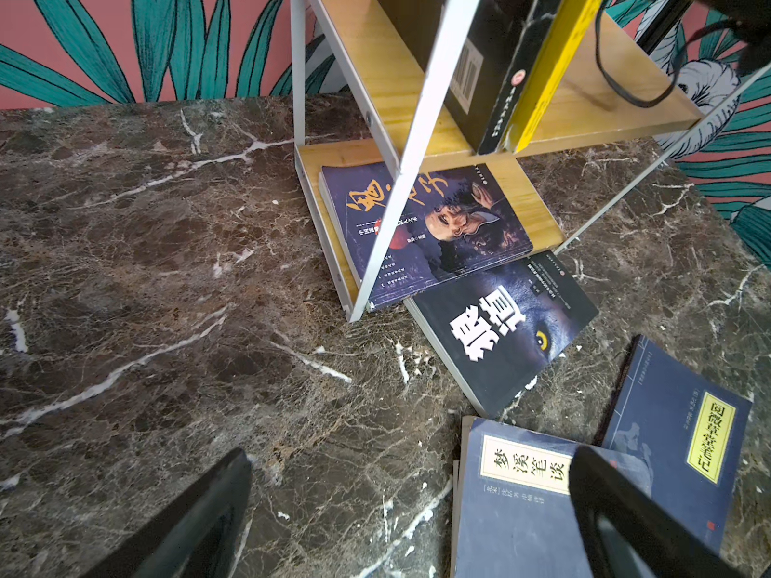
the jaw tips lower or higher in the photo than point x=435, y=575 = higher
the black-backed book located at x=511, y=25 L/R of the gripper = right
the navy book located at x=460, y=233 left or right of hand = right
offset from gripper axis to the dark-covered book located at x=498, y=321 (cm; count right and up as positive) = [10.7, -11.6]
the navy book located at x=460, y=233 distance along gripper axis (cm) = 28.0
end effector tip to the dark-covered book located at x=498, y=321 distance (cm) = 29.0
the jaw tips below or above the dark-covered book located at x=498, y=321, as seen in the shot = below
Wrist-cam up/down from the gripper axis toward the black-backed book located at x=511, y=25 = up
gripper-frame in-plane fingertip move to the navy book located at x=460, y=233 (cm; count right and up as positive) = [6.3, -3.1]
